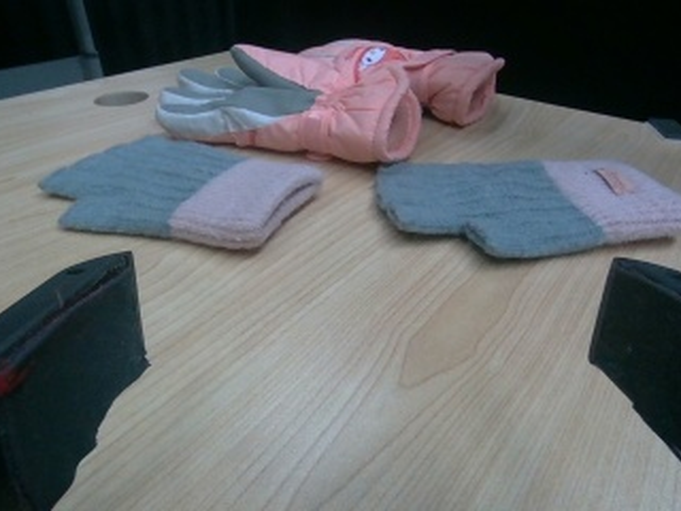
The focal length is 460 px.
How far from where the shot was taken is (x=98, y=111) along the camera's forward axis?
403 mm

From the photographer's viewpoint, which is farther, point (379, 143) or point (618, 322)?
point (379, 143)

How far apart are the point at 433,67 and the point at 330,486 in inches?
12.98

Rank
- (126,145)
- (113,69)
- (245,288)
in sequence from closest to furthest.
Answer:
(245,288) → (126,145) → (113,69)

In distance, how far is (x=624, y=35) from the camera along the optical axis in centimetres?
47.1

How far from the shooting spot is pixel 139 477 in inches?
5.24

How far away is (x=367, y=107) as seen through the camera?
0.288 meters

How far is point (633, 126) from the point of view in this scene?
39.1cm

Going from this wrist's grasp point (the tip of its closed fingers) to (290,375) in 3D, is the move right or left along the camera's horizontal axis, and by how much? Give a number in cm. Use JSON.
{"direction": "left", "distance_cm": 2.4}

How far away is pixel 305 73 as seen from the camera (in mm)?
346

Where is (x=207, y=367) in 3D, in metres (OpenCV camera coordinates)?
(-0.049, 0.041, 0.168)

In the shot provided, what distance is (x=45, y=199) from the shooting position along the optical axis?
270 mm

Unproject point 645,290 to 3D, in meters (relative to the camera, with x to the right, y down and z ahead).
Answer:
(0.052, 0.006, 0.080)

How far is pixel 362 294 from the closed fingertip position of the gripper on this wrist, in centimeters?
9.2

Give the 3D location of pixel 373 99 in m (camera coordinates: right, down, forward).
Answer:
(0.020, -0.098, 0.290)

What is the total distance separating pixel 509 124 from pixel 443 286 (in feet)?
0.780

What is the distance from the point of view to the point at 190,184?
266 millimetres

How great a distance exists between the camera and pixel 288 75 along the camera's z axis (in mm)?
344

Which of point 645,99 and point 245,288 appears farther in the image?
point 645,99

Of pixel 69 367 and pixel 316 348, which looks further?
pixel 316 348

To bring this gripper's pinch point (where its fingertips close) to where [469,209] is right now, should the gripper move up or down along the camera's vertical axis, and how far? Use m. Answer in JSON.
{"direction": "up", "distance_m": 0.032}

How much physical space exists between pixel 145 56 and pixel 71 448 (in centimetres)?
189.3

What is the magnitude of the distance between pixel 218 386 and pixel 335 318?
0.180 ft

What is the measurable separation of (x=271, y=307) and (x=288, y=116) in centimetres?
16.2

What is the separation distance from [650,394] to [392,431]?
0.085m

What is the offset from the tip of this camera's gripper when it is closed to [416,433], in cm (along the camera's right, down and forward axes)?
(1.9, 5.0, 3.5)

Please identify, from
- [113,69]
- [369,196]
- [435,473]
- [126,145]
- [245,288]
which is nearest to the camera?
[435,473]
